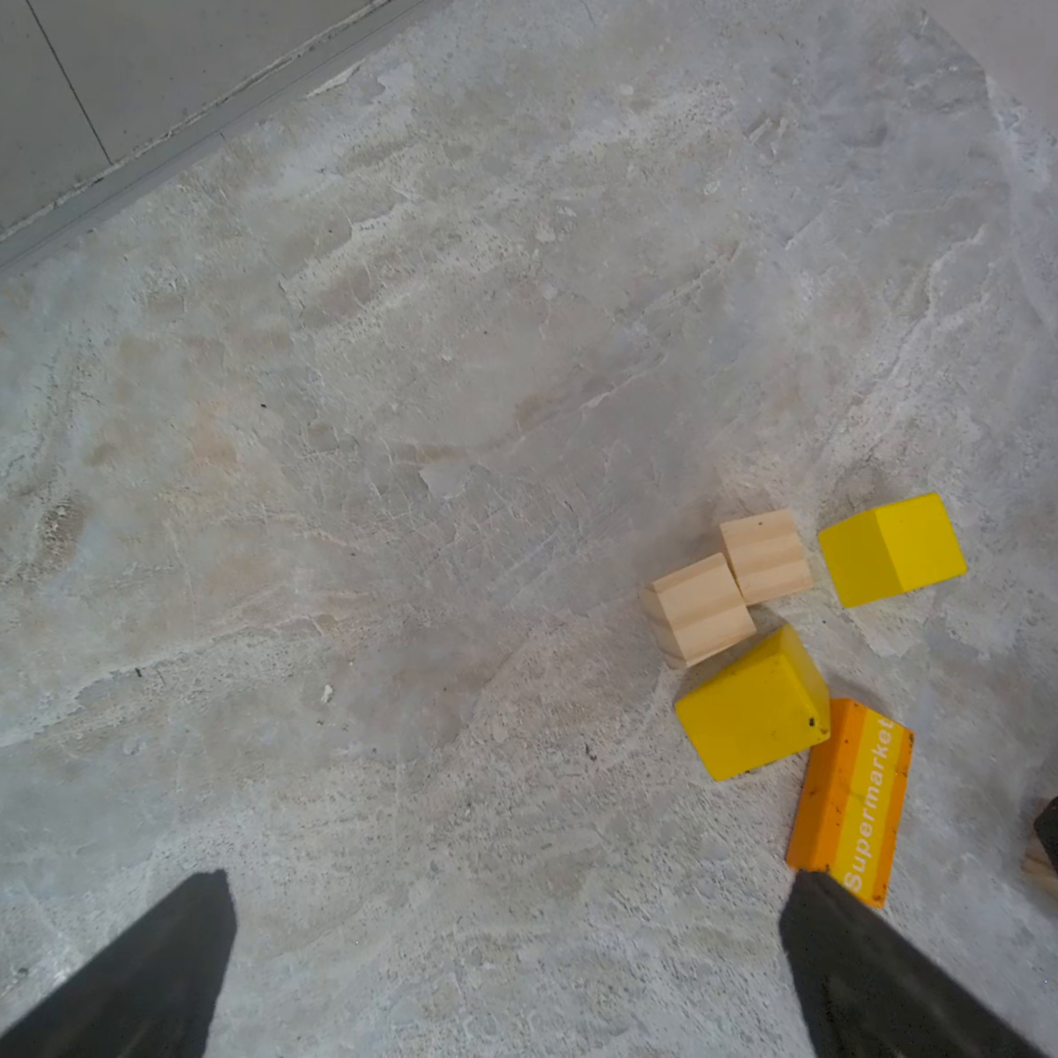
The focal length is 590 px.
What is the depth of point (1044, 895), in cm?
22.4
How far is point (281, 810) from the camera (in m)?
0.182
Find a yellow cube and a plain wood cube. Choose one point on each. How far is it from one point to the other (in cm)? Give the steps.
Yellow cube: at (893, 548), depth ≈ 21.1 cm
Plain wood cube: at (693, 604), depth ≈ 20.9 cm
Gap across the image ≈ 7.5 cm
Depth gap = 21.1 − 20.9 = 0.2 cm
Total distance = √(gap across the image² + depth gap²) = √(7.5² + 0.2²) = 7.5 cm
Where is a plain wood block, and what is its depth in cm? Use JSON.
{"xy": [763, 541], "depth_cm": 22.0}
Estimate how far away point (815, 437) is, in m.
0.253
